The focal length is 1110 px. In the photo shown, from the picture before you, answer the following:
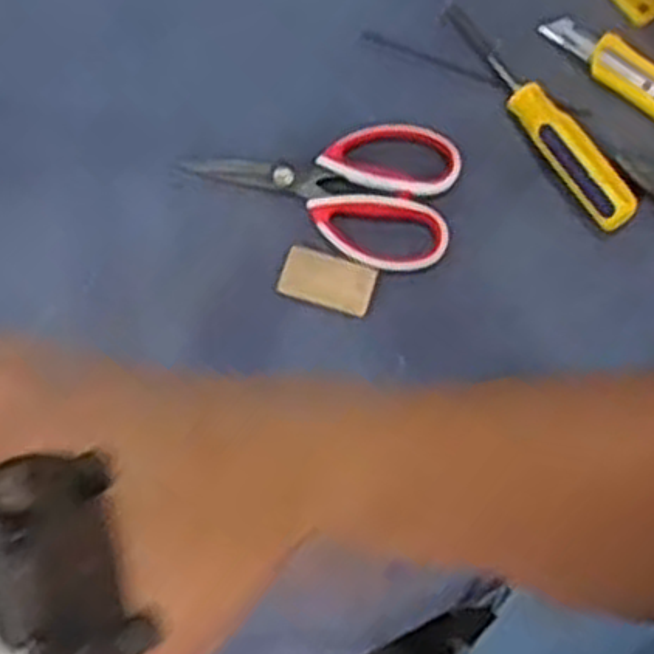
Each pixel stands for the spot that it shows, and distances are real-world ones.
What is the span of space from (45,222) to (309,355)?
21.0cm

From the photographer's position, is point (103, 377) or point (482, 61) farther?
point (482, 61)

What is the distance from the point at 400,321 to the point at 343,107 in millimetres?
168

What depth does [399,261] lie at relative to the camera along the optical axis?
0.748m

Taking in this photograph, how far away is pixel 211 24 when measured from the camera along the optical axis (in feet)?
2.635

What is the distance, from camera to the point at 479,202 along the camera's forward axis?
75.2 centimetres

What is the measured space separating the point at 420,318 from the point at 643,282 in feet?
0.481

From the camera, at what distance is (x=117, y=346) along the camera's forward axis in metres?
0.743

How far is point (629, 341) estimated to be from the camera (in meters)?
0.713

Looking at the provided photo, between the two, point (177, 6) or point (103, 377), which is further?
point (177, 6)

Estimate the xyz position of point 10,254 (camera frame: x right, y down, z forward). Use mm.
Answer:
(-221, -51, 767)

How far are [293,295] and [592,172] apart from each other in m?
0.219

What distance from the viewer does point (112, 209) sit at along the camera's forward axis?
30.57 inches

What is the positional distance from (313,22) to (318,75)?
0.042m

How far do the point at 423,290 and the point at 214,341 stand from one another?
5.69 inches

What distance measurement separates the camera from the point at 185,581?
0.773ft

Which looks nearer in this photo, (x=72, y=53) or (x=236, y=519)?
(x=236, y=519)

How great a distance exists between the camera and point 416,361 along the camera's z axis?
2.406ft

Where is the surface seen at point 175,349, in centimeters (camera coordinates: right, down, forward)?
(-10.2, 1.5, 74.4)

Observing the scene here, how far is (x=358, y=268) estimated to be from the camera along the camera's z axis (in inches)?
29.34

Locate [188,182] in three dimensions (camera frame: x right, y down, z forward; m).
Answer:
(-0.098, -0.103, 0.777)
